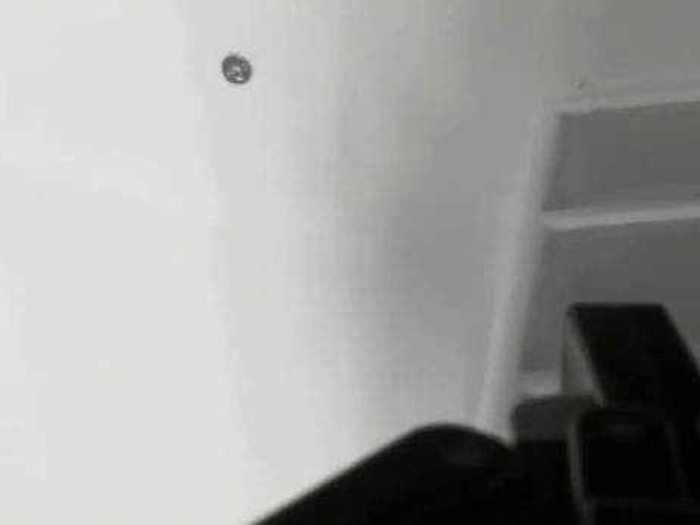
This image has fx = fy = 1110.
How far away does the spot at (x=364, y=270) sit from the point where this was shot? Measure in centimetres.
Seen from the camera, the spot at (x=364, y=270) lies at a depth of 31.0 centimeters.

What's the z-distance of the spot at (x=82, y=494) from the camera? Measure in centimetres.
The spot at (x=82, y=494) sits 38.1 centimeters from the camera.

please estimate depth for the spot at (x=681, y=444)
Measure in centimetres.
In this image, the depth of the spot at (x=681, y=444) is roughly 12.3 centimeters.

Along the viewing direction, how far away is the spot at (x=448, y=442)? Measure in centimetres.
The z-distance from the camera to the spot at (x=448, y=442) is 11.8 centimeters.

